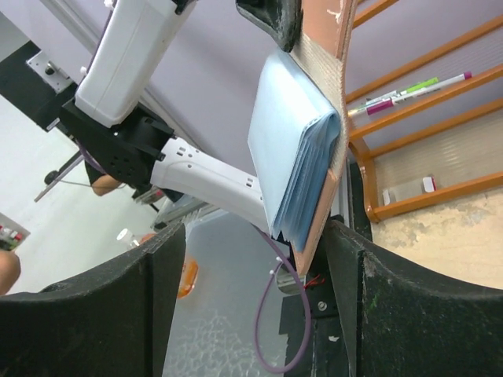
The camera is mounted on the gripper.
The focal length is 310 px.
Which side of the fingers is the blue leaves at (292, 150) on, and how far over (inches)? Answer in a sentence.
The lateral offset of the blue leaves at (292, 150) from the gripper fingertips is 0.6 inches right.
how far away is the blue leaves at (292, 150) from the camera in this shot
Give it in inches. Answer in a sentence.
The blue leaves at (292, 150) sits 4.5 inches from the camera.
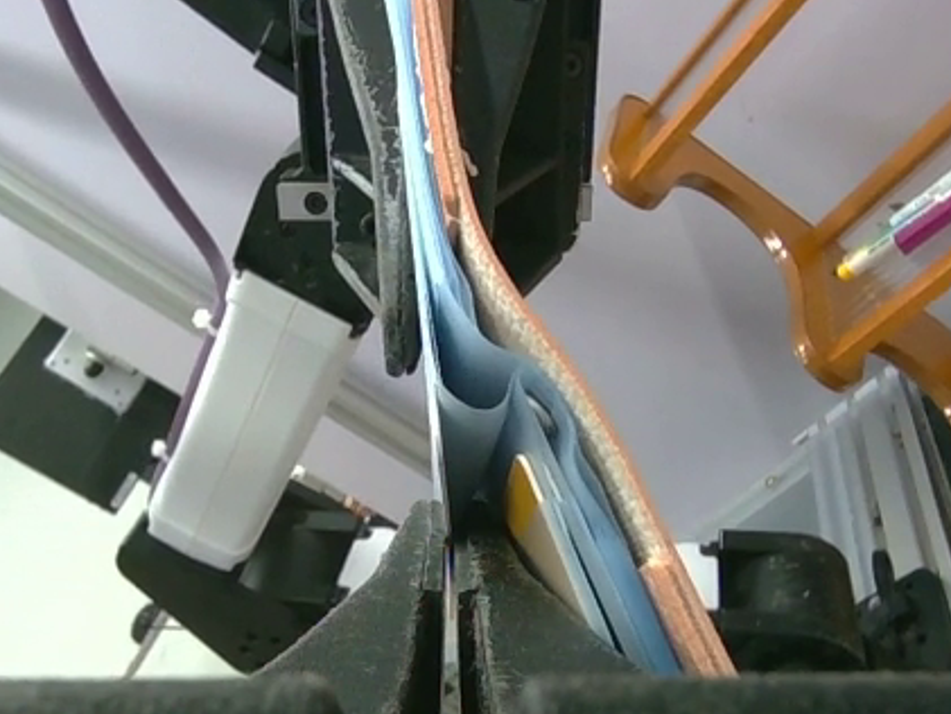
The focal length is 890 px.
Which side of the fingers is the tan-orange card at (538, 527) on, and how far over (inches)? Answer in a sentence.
The lateral offset of the tan-orange card at (538, 527) from the gripper fingertips is 0.5 inches right.
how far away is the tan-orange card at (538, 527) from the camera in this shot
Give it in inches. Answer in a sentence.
The tan-orange card at (538, 527) sits 4.5 inches from the camera.
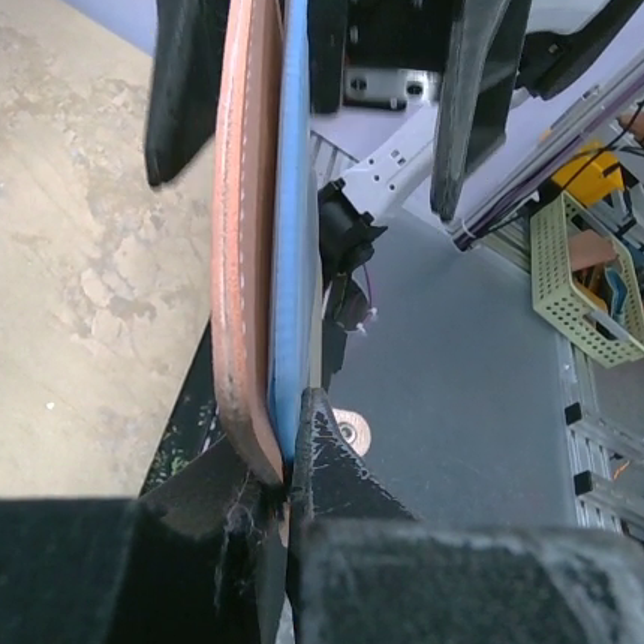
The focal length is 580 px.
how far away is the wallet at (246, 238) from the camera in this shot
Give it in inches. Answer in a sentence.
The wallet at (246, 238) sits 3.4 inches from the camera.
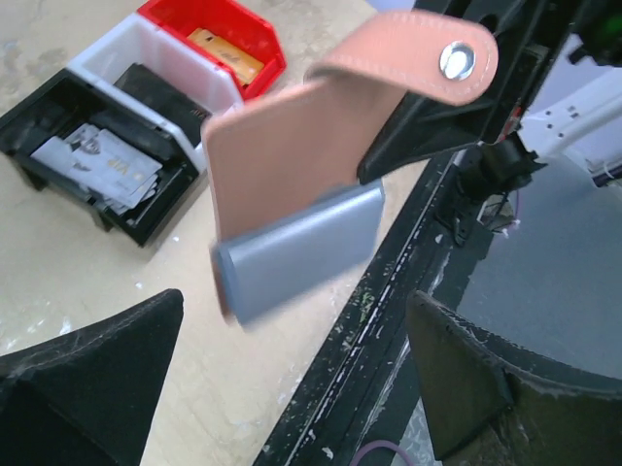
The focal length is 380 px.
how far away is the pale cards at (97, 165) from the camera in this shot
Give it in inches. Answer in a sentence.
The pale cards at (97, 165) sits 17.8 inches from the camera.
